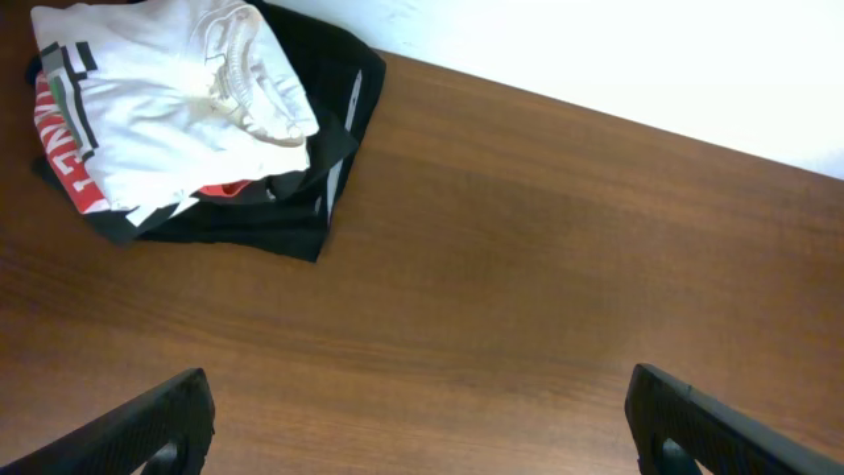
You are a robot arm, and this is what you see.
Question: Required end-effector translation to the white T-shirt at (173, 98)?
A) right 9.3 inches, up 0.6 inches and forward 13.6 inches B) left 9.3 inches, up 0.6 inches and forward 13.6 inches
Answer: B)

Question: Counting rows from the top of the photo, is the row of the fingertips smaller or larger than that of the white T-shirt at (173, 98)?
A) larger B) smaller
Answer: A)

